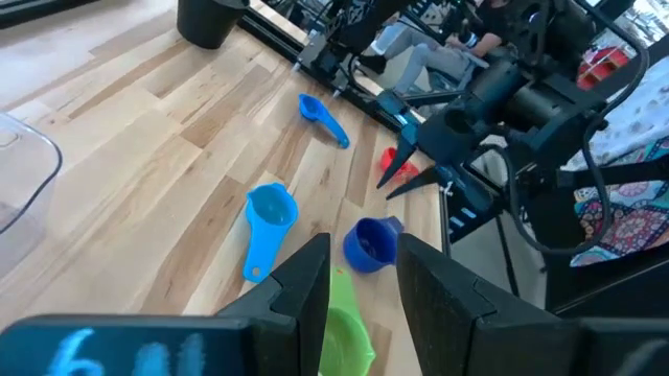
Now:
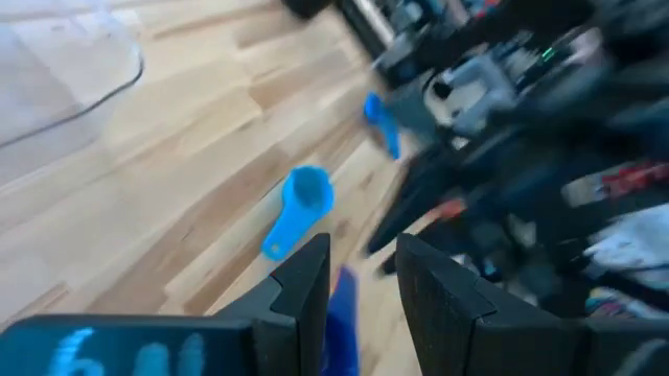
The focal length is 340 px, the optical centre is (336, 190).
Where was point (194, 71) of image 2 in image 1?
[121, 136]
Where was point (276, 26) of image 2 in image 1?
[188, 64]
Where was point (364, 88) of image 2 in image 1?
[294, 91]
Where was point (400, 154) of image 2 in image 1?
[350, 138]
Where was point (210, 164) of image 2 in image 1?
[168, 217]
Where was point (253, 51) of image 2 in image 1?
[173, 96]
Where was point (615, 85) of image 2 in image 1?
moved
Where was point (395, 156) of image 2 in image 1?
[345, 142]
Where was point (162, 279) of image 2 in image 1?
hidden
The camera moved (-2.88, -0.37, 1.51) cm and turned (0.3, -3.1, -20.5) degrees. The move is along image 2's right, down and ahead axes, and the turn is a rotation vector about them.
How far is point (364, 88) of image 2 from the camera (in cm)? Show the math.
Same point in image 1: (294, 91)
Lens distortion: small
Corrected for the turn = (294, 91) rotated by (-0.3, 3.1, 20.5) degrees = (349, 88)
Disparity in x = 349 - 364 = -15 px
Pixels from centre = 349 - 336 = 13 px
Depth = (focal length * move right - pixels from centre * move ahead) / disparity = (340 * (-2.88) - 13 * 1.51) / (-15) = (-979.2 - 19.63) / (-15) = -998.83 / (-15) = 66.6 cm
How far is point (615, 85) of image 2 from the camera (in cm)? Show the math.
Same point in image 1: it moved, so can't triangulate
Estimated depth ≈ 19.0 cm
